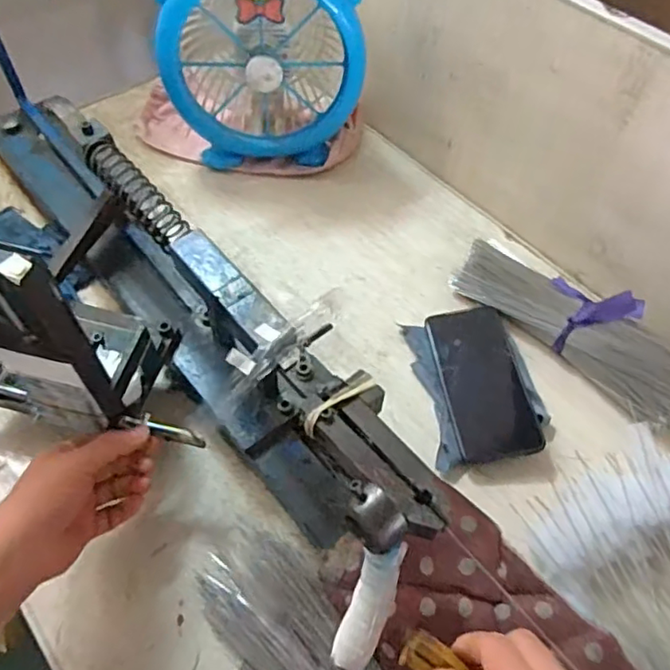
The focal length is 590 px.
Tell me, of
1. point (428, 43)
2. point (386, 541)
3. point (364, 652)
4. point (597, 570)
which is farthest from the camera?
point (428, 43)

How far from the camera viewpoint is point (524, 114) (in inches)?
23.31

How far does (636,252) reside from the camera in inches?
22.81

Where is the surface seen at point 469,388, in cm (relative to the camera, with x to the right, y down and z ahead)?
(13.2, 5.1, 57.1)

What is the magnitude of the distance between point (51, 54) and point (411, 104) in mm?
765

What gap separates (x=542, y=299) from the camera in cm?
59.1

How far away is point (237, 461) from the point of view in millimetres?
535

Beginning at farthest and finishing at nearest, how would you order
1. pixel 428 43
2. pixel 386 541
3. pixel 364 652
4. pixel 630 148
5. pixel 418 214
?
1. pixel 418 214
2. pixel 428 43
3. pixel 630 148
4. pixel 364 652
5. pixel 386 541

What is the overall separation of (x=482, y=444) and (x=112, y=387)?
0.325 metres

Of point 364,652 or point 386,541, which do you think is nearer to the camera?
point 386,541

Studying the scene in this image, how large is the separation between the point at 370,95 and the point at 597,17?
32.0cm

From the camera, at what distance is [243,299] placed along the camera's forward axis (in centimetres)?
43.9

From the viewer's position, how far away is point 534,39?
1.782ft

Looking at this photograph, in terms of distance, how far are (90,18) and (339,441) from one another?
3.524ft

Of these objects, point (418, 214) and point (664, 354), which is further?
point (418, 214)

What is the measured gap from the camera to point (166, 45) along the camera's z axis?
62.4 cm

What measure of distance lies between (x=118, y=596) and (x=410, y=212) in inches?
19.97

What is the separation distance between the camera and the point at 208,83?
0.739 metres

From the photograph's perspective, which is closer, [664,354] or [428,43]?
[664,354]

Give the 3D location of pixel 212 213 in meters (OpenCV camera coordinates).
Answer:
(-0.146, -0.148, 0.706)

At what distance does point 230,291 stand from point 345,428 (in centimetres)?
13.8

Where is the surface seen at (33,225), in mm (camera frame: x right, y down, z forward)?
(-350, -130, 695)

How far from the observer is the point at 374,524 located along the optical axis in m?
0.351
